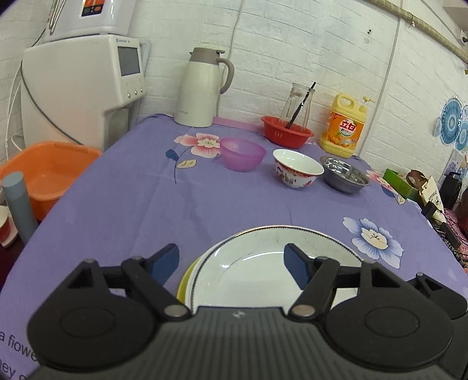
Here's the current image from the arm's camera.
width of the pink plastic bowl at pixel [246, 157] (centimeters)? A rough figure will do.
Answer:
about 9 centimeters
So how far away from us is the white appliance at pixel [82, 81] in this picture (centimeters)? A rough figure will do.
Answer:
about 43 centimeters
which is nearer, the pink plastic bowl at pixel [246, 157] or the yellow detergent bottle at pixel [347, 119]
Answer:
the pink plastic bowl
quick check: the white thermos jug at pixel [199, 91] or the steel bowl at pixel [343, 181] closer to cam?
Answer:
the steel bowl
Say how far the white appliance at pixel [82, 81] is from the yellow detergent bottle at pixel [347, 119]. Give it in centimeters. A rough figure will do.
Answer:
about 89 centimeters
